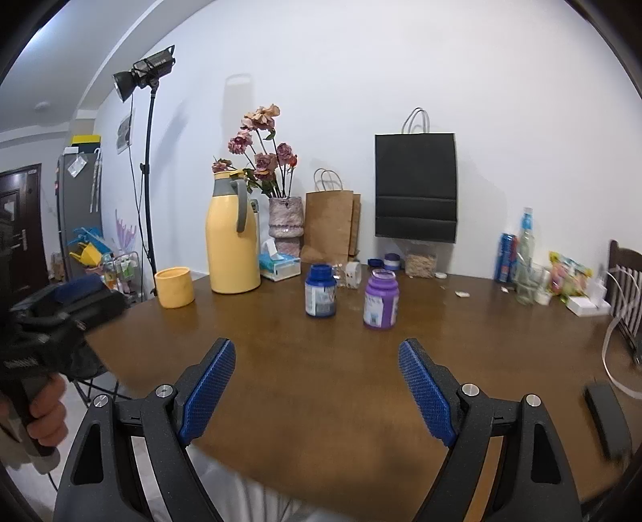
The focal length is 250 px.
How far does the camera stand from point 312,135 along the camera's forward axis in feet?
2.743

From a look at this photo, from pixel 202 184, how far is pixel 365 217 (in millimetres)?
850

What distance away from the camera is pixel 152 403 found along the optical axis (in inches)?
2.38

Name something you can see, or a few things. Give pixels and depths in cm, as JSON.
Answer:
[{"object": "blue jar", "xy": [321, 291], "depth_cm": 46.4}, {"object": "purple jar", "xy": [381, 299], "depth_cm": 41.6}, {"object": "tall yellow thermos", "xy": [234, 237], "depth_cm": 56.3}]

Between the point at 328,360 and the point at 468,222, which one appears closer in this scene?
the point at 328,360

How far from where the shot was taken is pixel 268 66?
31.78 inches

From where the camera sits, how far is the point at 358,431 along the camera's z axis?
0.221m

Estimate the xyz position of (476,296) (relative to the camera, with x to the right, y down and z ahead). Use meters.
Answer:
(0.426, 0.063, 0.562)

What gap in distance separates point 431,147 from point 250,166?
744mm

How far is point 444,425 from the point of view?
0.201 ft

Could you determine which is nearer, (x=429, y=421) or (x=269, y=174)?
(x=429, y=421)

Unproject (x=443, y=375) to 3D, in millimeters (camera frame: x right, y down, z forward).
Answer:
(48, 39, 80)

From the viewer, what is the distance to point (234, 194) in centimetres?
55.6

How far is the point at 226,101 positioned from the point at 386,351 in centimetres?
125.8

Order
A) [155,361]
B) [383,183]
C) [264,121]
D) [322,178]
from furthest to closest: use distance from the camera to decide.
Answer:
[322,178]
[383,183]
[264,121]
[155,361]

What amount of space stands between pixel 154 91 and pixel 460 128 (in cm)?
126.9

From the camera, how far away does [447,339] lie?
384mm

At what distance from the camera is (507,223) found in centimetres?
63.9
